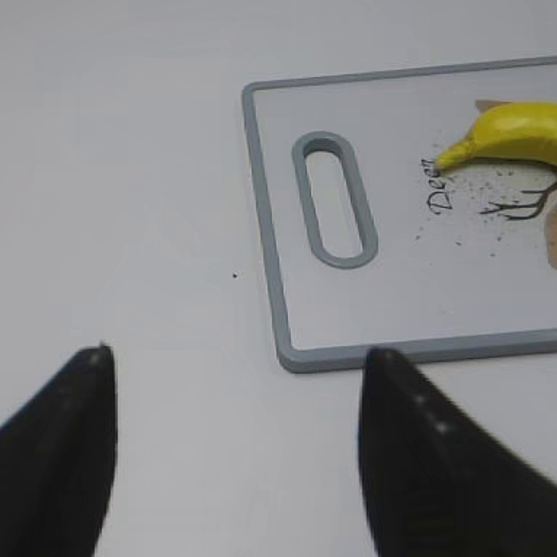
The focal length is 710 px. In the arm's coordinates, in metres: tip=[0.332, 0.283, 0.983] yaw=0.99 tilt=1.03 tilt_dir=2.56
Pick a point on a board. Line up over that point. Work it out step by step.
Board: at (485, 259)
Going straight down, the gripper lands: below the picture
Gap right in the picture ≈ 0.146 m
Gap up in the picture ≈ 0.186 m
Picture right, in the arm's axes = (cos(yaw), sin(yaw)) = (cos(0.99), sin(0.99)) = (0.549, 0.836)
Picture up, in the arm's axes = (-sin(yaw), cos(yaw)) = (-0.836, 0.549)
Move = gap right · picture right + gap up · picture up = 0.146 · (0.549, 0.836) + 0.186 · (-0.836, 0.549) = (-0.075, 0.224) m
Target = tip + move = (0.332, 0.283) + (-0.075, 0.224) = (0.257, 0.507) m
Length of the move = √((-0.075)² + 0.224²) = 0.236 m
Lined up before the move (within 0.02 m)? 0.236 ≥ 0.02, so no
